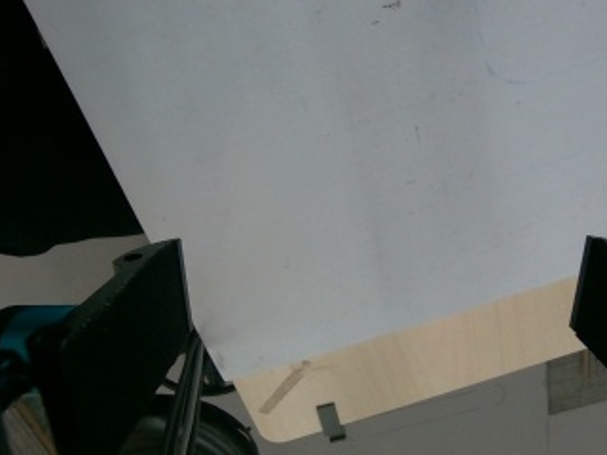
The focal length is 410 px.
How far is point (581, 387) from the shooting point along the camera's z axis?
51.66 inches

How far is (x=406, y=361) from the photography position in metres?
0.424

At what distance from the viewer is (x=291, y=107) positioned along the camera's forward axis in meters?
0.308

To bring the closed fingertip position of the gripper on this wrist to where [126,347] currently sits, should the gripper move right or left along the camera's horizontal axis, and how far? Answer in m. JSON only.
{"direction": "left", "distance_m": 0.049}

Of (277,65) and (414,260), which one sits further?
(414,260)

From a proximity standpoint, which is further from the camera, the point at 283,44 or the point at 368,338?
the point at 368,338

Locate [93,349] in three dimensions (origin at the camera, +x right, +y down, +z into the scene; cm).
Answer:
(-3.3, 1.9, 6.7)

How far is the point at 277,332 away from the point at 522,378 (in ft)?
4.023

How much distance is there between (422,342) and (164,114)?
318 millimetres

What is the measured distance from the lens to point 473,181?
1.100 feet

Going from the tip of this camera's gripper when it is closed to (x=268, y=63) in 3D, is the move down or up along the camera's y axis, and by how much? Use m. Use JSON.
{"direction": "up", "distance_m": 0.124}

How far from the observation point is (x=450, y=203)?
342 mm

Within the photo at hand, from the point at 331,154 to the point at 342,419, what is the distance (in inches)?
11.78

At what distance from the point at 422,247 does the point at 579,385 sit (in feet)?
4.452

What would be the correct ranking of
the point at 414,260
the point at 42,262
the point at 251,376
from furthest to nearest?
the point at 42,262, the point at 251,376, the point at 414,260

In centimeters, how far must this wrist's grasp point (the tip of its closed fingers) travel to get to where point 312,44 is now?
22.7

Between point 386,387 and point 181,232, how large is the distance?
0.268 meters

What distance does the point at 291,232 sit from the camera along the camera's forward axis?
34.6 cm

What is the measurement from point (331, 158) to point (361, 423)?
48.55 inches

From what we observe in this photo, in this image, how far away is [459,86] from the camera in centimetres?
30.6

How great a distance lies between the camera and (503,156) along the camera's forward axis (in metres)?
0.328

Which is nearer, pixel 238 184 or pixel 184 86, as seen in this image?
pixel 184 86

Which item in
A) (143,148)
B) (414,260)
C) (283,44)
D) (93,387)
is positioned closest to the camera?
(93,387)

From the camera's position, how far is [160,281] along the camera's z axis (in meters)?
0.090

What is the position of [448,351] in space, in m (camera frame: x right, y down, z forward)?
(0.152, 0.130, 0.421)

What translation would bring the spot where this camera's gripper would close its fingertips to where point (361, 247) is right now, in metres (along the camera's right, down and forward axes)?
(0.033, 0.011, 0.243)

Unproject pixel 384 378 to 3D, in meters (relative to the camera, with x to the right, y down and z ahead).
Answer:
(0.086, 0.160, 0.431)
